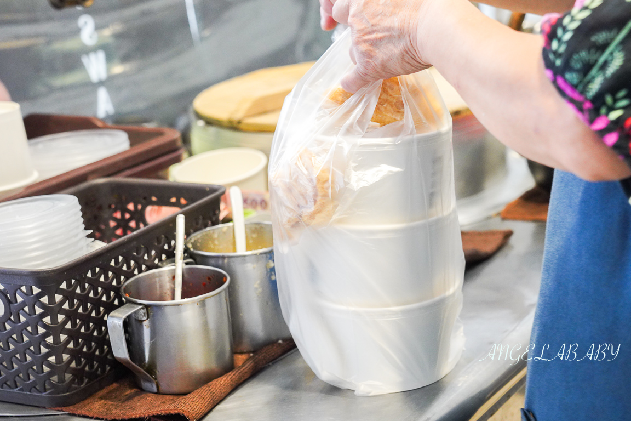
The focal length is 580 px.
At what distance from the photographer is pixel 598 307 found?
1.94ft

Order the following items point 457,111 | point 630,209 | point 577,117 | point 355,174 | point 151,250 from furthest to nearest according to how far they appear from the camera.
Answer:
point 457,111 → point 151,250 → point 355,174 → point 630,209 → point 577,117

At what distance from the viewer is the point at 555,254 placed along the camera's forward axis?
2.11 ft

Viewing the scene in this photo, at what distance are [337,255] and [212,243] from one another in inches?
11.7

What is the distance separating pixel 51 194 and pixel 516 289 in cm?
81

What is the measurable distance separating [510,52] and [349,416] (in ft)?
1.54

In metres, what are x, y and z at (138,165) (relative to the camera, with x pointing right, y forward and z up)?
(-0.34, 1.11, 0.09)

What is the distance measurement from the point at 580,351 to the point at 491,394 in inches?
7.9

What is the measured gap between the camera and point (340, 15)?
67cm

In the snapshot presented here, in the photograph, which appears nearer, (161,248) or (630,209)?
(630,209)

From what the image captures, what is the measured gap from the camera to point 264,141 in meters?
1.37

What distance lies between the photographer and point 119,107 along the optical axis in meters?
1.55

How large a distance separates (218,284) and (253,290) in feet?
0.18

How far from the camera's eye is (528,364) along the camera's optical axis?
2.28 ft

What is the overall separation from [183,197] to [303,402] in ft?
1.38

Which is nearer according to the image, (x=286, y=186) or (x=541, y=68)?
(x=541, y=68)

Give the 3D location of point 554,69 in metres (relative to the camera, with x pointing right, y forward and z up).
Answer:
(0.17, 0.41, 0.10)

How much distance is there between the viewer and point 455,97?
52.3 inches

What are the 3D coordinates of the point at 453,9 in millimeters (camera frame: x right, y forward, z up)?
(121, 508, 176)

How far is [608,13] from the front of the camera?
39 centimetres

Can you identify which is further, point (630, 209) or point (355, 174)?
point (355, 174)

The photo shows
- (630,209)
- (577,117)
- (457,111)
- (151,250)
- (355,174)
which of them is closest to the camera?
(577,117)

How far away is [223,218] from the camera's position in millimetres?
1088
